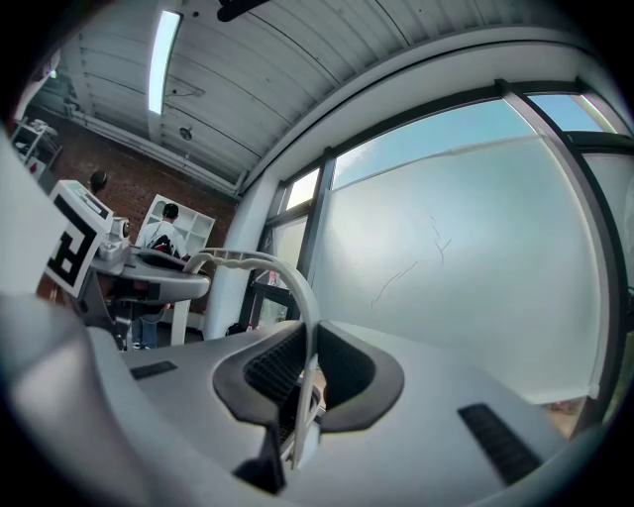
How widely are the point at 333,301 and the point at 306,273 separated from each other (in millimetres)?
274

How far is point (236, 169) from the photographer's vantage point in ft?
7.342

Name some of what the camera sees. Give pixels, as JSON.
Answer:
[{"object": "handle", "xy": [259, 261]}]

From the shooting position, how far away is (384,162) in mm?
930

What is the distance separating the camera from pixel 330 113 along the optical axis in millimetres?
1061

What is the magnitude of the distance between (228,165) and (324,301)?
263.1 centimetres

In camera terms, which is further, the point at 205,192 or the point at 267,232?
the point at 205,192

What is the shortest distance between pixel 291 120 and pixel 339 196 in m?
1.151

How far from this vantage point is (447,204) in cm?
57.3

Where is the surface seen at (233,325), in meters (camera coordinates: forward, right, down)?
(1.411, -0.893, 0.817)

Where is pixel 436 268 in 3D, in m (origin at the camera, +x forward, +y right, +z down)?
(0.549, 0.530, 0.081)

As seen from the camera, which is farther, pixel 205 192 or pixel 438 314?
pixel 205 192

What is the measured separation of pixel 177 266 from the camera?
6.23 inches

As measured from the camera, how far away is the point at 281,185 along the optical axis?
200.9 centimetres

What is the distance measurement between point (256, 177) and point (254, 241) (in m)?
1.139

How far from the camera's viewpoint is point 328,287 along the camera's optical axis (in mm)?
949

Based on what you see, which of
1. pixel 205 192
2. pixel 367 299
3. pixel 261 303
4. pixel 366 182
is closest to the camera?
pixel 367 299

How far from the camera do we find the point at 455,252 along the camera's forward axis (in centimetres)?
50.7
